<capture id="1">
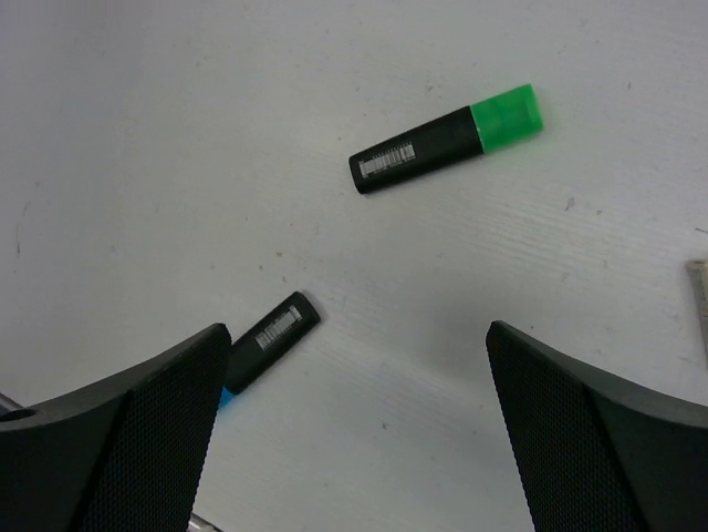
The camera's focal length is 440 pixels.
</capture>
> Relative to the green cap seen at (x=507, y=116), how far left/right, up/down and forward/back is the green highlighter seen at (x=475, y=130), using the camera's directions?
15 mm to the left, then 6 mm down, then 4 mm forward
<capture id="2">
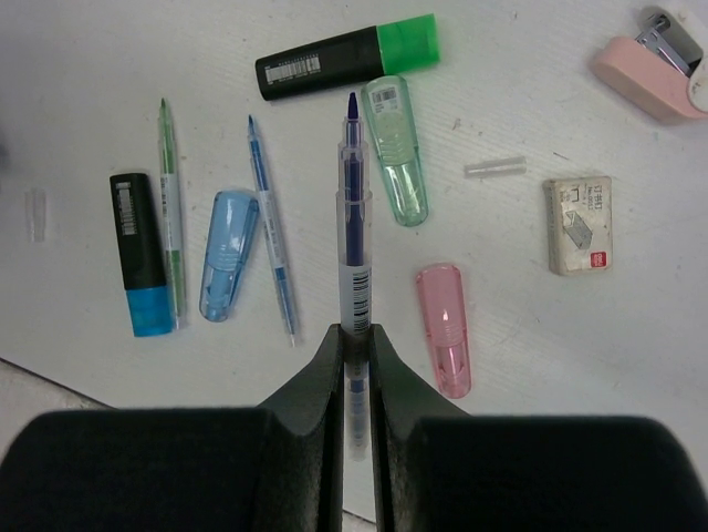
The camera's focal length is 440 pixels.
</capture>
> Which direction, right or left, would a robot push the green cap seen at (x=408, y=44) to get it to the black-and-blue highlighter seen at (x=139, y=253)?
left
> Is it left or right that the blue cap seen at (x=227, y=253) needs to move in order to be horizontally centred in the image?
right
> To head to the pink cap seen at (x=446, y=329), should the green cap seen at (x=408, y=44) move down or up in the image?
down
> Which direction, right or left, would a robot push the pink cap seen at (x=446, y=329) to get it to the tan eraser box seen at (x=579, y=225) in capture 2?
right
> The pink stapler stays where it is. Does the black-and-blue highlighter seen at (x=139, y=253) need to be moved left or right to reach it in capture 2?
right
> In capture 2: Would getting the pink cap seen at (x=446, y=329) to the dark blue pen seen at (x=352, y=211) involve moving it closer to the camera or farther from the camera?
closer
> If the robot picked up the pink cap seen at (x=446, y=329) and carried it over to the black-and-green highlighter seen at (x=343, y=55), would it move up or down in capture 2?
up
